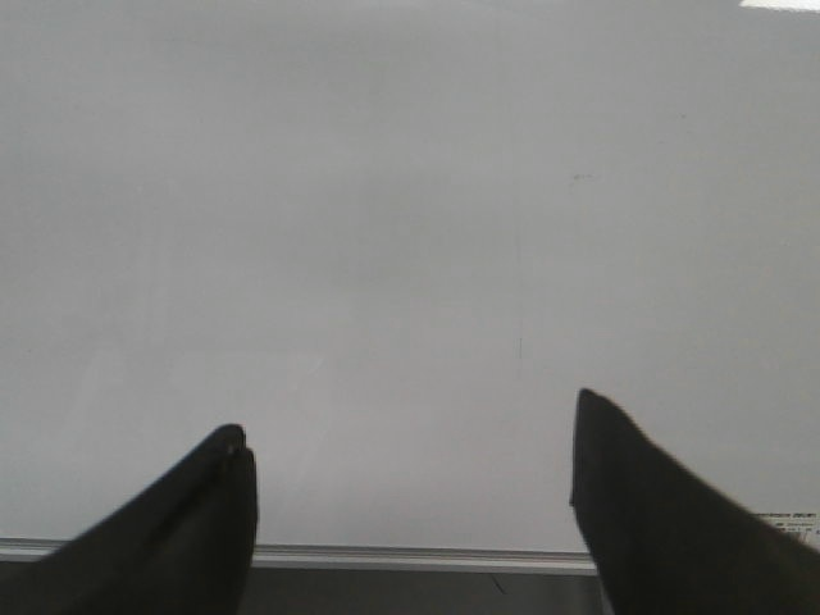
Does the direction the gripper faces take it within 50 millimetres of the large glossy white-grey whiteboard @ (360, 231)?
yes

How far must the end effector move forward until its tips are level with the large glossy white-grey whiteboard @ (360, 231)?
about 21.4 centimetres

